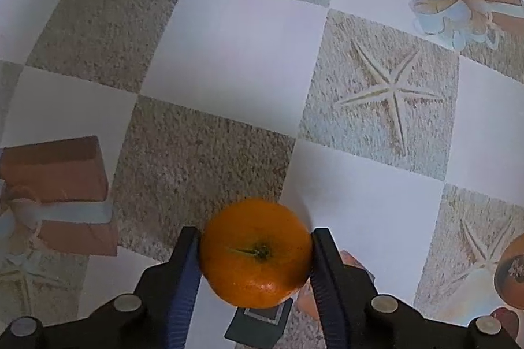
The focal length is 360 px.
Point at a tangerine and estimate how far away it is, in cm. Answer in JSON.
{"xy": [255, 259], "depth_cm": 10.1}
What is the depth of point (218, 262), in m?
0.10
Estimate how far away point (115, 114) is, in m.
0.14
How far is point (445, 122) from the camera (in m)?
0.14
